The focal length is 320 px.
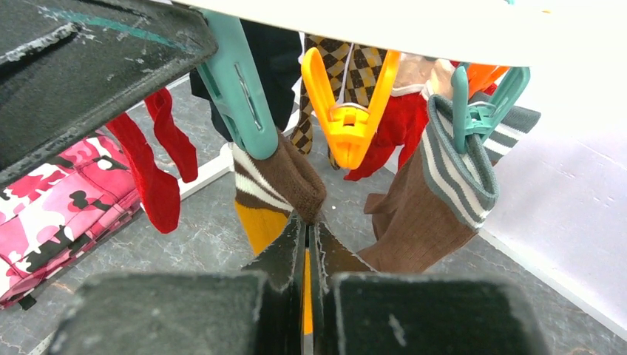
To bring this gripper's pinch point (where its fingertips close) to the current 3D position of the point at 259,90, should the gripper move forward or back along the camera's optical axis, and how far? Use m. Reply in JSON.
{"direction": "back", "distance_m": 0.028}

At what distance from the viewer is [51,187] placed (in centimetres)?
52.2

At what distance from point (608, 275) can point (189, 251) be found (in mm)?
673

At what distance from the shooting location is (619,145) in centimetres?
39.9

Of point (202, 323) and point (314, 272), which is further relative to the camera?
point (314, 272)

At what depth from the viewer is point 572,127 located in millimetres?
423

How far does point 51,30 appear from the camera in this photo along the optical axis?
0.278 ft

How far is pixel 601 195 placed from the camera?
0.444m

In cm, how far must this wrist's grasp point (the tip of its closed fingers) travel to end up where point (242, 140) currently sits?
4.6

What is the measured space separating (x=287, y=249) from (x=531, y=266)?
63.8cm

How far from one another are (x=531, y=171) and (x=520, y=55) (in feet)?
1.600

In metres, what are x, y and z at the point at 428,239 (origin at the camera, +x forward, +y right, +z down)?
(0.241, 0.088, 0.046)

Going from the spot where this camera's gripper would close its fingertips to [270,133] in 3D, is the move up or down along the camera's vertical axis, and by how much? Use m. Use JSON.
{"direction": "up", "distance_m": 0.035}

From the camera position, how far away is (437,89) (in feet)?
1.021

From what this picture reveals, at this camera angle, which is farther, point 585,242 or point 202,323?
point 585,242

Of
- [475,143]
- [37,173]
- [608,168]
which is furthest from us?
[37,173]

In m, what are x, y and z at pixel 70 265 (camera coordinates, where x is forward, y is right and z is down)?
(0.492, -0.375, 0.136)

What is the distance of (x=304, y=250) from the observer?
0.323 ft

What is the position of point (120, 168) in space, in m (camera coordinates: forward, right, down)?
(0.562, -0.338, -0.017)

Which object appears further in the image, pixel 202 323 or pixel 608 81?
pixel 608 81

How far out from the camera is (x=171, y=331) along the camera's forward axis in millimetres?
31

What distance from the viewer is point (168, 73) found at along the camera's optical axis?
0.097 meters

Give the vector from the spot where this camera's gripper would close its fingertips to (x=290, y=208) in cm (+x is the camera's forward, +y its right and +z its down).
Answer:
(0.2, -0.9, -0.3)

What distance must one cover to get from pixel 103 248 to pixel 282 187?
0.505 m

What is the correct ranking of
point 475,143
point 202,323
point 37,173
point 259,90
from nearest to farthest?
1. point 202,323
2. point 259,90
3. point 475,143
4. point 37,173

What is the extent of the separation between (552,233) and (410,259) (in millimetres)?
406
